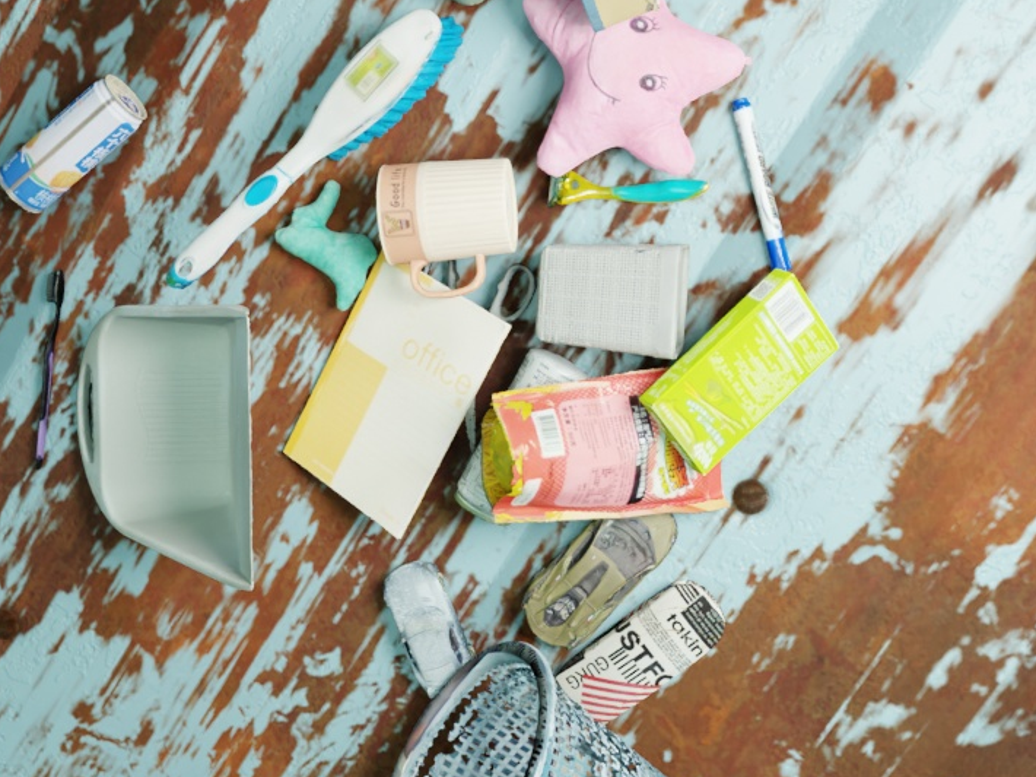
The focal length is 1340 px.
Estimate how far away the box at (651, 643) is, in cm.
113.4
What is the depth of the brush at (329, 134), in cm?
111.6
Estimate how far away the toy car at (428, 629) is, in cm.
117.5
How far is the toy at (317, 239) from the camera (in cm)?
116.3
